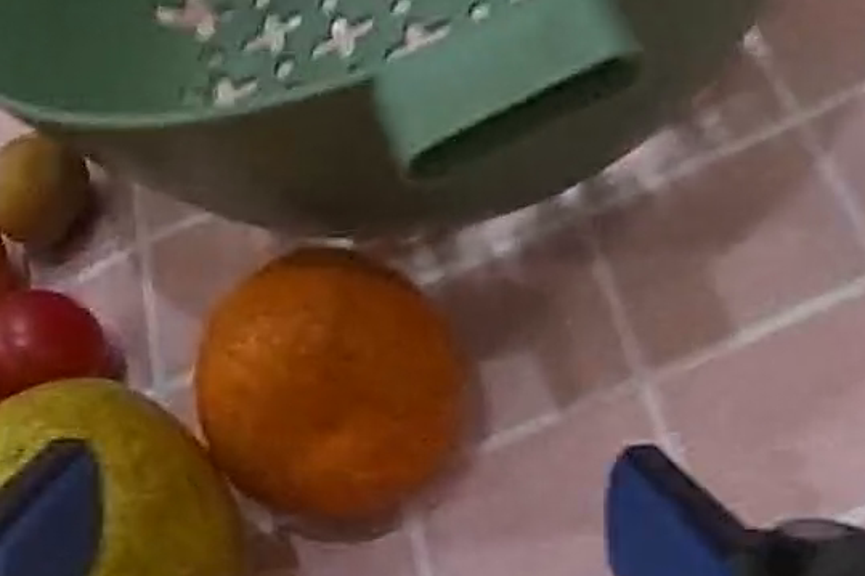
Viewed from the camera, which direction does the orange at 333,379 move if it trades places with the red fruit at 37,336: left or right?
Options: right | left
left
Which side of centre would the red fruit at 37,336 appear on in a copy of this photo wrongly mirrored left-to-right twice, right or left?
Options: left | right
left
